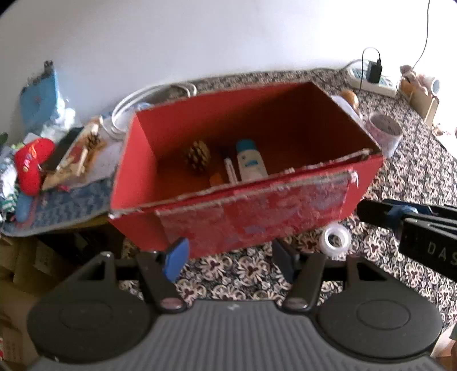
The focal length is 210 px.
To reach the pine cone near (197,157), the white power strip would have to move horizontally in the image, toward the left.
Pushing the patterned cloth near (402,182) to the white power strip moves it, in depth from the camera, farther
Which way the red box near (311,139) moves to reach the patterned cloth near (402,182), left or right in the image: right.
